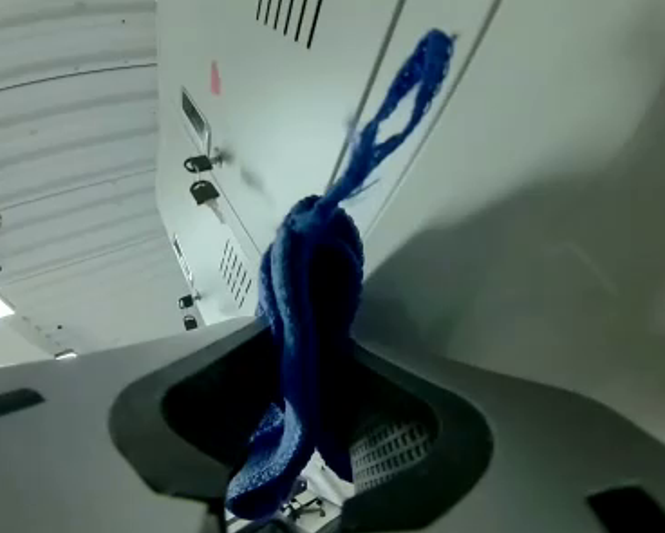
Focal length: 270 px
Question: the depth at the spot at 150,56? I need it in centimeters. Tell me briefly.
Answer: The spot at 150,56 sits 91.3 cm from the camera.

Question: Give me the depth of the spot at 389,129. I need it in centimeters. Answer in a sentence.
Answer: The z-distance from the camera to the spot at 389,129 is 9.1 cm.

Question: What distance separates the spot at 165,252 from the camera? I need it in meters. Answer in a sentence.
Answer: From the lens, the spot at 165,252 is about 2.194 m away.

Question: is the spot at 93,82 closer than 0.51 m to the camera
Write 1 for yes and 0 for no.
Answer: 0

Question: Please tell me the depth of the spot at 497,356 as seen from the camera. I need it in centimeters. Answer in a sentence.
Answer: From where the picture was taken, the spot at 497,356 is about 9.9 cm away.

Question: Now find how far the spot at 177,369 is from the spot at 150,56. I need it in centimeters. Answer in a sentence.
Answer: The segment joining the spot at 150,56 and the spot at 177,369 has a length of 158.4 cm.

